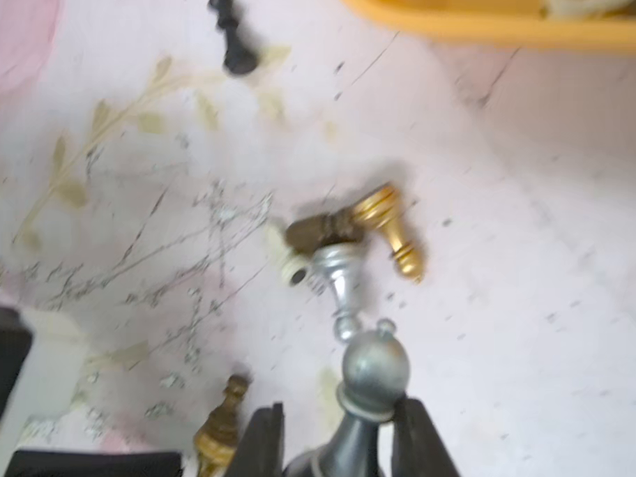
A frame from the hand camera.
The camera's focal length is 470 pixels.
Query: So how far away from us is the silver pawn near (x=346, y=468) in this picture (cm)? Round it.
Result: 9 cm
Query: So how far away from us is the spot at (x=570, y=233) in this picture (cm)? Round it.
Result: 19 cm
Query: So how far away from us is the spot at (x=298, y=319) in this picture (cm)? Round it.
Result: 25 cm
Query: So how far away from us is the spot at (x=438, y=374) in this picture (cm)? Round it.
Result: 22 cm
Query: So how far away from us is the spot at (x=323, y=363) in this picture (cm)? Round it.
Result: 24 cm
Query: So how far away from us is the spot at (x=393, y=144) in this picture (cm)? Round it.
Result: 22 cm
